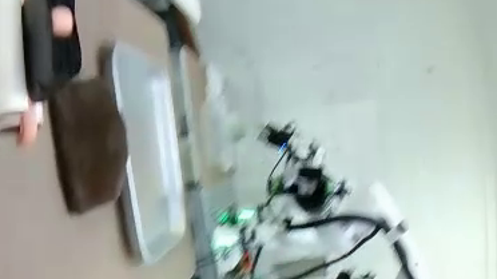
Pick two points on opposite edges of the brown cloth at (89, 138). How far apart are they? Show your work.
Real size ≈ 16.7 cm
Edges: (80, 82), (100, 204)
Size in the image = √((100 − 80)² + (204 − 82)²) = 124 px
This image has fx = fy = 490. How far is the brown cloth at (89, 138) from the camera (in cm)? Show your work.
Distance = focal length × real size / size in the image = 490 × 16.7 / 124 = 66.0 cm
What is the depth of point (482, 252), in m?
3.765
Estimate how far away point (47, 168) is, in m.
0.537
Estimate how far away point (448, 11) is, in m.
3.575
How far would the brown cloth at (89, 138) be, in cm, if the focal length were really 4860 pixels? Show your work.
Distance = focal length × real size / size in the image = 4860 × 16.7 / 124 = 654.5 cm
